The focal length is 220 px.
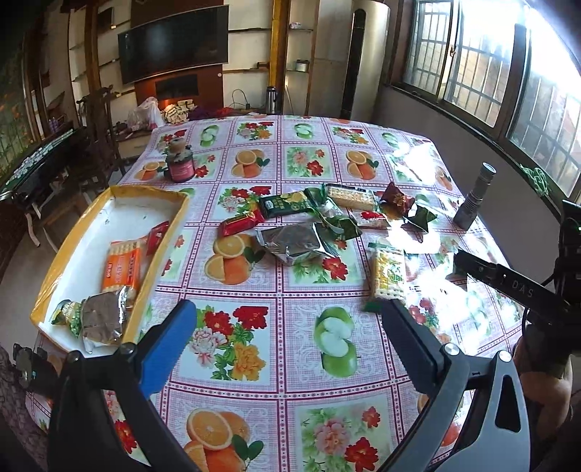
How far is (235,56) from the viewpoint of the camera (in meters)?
1.629

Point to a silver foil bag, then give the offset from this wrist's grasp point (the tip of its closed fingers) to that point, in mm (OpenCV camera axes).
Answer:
[294, 243], offset (9, -30, 164)

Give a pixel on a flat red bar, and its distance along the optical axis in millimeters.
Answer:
[242,223], 326 millimeters

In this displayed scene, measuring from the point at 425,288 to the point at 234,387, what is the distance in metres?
0.284

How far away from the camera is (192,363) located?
19.8 centimetres

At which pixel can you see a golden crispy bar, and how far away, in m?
[350, 196], 0.378 m

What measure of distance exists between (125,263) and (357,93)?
7.051 ft

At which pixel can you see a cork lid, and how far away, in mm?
(177, 145), 361 mm

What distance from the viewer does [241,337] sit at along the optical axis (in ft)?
0.741

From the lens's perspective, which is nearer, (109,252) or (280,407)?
(280,407)

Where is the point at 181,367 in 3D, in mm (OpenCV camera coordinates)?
(-115, 137, 192)

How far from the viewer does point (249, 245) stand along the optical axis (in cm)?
31.7

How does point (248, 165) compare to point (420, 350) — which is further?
point (248, 165)

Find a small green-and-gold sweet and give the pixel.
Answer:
(67, 312)

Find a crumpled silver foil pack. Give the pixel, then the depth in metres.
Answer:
(104, 320), 0.179 metres

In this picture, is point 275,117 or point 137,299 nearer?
point 137,299

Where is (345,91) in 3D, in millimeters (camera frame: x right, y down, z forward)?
(532, -1394, 1712)

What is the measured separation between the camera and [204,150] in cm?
48.5

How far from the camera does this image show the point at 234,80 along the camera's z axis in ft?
6.057

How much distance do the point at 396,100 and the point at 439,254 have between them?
1895mm

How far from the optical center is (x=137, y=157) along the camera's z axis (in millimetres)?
1857

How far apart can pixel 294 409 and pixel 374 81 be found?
90.96 inches

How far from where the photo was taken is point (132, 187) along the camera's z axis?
327 mm
